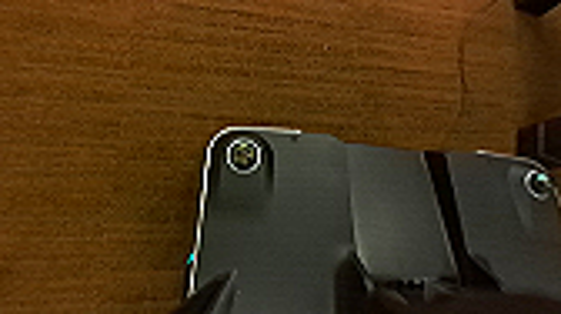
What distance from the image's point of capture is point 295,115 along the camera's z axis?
81.0 centimetres

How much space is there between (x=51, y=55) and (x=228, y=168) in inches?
23.79

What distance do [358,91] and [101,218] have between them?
0.721 m

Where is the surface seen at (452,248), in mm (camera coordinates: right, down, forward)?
(286, 153, 503)

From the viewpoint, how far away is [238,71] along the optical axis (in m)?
0.799

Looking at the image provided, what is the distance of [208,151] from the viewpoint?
460 millimetres

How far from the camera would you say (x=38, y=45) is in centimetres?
72.7

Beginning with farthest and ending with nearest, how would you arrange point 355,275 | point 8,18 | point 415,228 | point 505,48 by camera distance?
point 505,48 → point 8,18 → point 415,228 → point 355,275

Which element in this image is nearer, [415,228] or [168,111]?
[415,228]

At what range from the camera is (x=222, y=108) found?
77.2 cm

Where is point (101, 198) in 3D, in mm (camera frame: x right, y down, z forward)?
(-401, 94, 681)

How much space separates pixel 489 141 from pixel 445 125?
0.136 m

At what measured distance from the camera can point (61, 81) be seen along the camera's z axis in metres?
0.719

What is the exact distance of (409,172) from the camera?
0.551 meters

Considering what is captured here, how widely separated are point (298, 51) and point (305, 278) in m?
0.628

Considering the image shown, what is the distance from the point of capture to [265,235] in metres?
0.436

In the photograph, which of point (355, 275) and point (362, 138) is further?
point (362, 138)

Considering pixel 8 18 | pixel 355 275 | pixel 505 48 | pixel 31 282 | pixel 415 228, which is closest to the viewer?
pixel 355 275

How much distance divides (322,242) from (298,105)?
457 mm

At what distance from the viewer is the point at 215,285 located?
114 mm

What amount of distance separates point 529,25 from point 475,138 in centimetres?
47.8

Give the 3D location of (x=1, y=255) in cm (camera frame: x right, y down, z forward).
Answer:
(-57.7, 20.5, 62.6)

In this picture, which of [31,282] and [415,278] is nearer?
[415,278]
